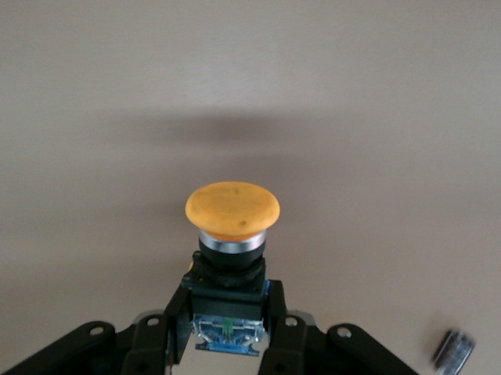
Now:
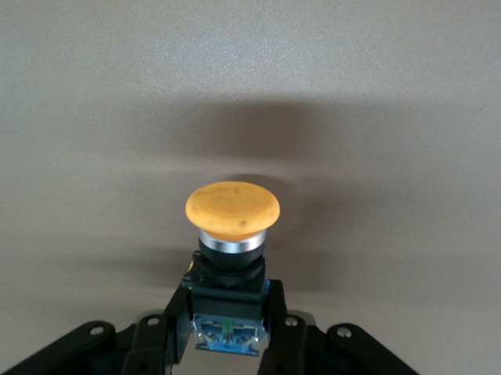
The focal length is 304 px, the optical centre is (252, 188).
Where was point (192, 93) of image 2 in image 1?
[343, 145]
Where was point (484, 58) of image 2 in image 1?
[465, 125]
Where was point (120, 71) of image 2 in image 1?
[311, 137]
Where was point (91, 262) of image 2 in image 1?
[283, 232]
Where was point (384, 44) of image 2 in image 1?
[425, 121]
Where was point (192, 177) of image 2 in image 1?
[340, 184]
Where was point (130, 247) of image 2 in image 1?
[305, 221]
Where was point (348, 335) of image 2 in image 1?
on the gripper
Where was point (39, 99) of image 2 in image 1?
[270, 152]
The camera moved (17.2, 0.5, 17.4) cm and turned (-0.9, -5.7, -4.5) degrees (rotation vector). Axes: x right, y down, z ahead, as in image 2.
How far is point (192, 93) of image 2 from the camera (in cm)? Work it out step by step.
In image 1: (343, 145)
Lens distortion: small
With the camera's turn undone = (343, 145) rotated by (0.9, 5.7, 4.5) degrees = (381, 147)
Shift in x = 381 - 192 = 189 px
Pixels from centre = 381 - 252 = 129 px
Depth = (focal length * move right - pixels from centre * move ahead) / shift = (304 * 17.2 - 129 * 17.4) / 189 = (5228.8 - 2244.6) / 189 = 2984.2 / 189 = 15.8 cm
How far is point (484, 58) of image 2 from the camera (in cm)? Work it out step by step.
In image 1: (465, 125)
Lens distortion: small
With the camera's turn undone = (465, 125) rotated by (0.9, 5.7, 4.5) degrees = (519, 134)
Shift in y = 134 - 58 = 76 px
Pixels from centre = 134 - 188 = -54 px
Depth = (focal length * move down - pixels from centre * move ahead) / shift = (304 * 0.5 - (-54) * 17.4) / 76 = (152 - (-939.6)) / 76 = 1091.6 / 76 = 14.4 cm
